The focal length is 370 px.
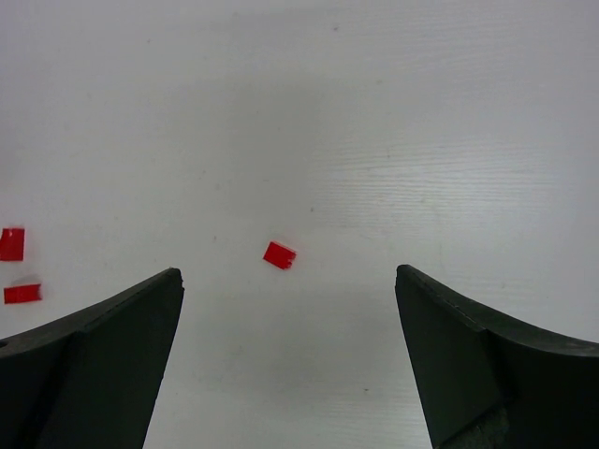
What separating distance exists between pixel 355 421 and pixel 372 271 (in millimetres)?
118

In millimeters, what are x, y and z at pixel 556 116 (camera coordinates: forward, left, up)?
(271, -189, 82)

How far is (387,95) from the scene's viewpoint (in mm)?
296

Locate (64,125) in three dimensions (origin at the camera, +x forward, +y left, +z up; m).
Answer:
(0.355, 0.230, 0.098)

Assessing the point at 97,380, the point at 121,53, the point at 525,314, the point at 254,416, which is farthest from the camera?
the point at 121,53

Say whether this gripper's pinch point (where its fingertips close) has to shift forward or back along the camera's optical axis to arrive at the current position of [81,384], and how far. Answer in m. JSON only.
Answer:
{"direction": "back", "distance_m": 0.068}

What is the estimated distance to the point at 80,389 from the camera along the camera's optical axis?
8.1 cm

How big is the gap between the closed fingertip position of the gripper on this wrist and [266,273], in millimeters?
161

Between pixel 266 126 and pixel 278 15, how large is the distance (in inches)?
3.89

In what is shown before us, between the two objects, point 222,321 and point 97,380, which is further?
point 222,321

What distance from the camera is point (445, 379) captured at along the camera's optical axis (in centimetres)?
9.8

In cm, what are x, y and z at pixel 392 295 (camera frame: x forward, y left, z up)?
(28.6, -7.1, -5.3)

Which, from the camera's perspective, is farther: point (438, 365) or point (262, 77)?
point (262, 77)

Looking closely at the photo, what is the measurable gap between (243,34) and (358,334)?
274 mm

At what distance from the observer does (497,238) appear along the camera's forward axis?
0.274 m

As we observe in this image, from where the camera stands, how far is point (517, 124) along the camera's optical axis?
0.904 ft

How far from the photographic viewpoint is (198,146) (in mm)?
325

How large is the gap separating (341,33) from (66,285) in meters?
0.336

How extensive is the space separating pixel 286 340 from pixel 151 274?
0.440 ft

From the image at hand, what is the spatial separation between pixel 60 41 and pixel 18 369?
410 mm

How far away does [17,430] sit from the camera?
0.214ft

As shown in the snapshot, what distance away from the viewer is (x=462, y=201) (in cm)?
28.0

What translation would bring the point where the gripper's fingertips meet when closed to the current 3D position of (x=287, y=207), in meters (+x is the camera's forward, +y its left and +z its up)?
(0.157, 0.006, 0.036)

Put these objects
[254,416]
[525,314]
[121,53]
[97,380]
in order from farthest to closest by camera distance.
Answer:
[121,53]
[254,416]
[525,314]
[97,380]

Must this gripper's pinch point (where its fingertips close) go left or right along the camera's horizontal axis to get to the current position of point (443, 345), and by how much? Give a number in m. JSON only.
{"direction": "right", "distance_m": 0.043}

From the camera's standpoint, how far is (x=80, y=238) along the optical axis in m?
0.344

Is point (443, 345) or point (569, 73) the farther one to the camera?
point (569, 73)
